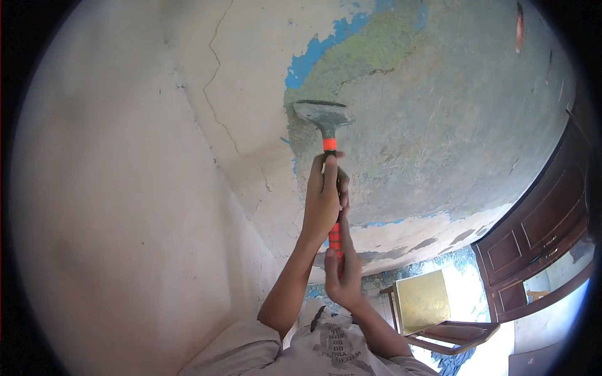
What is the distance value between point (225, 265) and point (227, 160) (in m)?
0.23

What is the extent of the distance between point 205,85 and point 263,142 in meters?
0.16

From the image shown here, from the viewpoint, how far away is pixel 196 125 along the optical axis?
12.02 inches

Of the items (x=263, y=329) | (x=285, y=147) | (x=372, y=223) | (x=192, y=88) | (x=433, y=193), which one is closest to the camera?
(x=192, y=88)

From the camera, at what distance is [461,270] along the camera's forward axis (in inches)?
53.55

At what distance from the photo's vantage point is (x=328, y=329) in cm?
42.3

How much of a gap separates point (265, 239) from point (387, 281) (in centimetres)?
125.6

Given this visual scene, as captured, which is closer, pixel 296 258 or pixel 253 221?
pixel 296 258

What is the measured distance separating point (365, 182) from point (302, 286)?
1.011 feet

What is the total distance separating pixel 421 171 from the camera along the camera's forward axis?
47.9cm

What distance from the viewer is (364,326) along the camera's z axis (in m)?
0.32

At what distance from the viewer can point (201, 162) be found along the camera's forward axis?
13.27 inches

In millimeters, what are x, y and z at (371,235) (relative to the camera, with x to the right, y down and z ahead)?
(274, 169, 765)

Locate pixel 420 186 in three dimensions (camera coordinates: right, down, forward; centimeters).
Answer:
(36.3, -2.7, 53.3)

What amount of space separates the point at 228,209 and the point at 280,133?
230 millimetres

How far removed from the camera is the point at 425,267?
145.3 cm

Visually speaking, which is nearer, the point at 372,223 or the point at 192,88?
the point at 192,88

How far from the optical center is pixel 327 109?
303 mm

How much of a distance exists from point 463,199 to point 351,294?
726 mm

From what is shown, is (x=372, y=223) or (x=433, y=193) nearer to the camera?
(x=433, y=193)

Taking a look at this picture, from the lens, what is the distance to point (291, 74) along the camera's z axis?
0.26 m

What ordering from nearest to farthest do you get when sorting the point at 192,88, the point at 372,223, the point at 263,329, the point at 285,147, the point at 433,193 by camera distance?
the point at 192,88 → the point at 263,329 → the point at 285,147 → the point at 433,193 → the point at 372,223

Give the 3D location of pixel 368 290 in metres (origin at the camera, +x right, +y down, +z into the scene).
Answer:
(0.524, 0.793, 1.395)
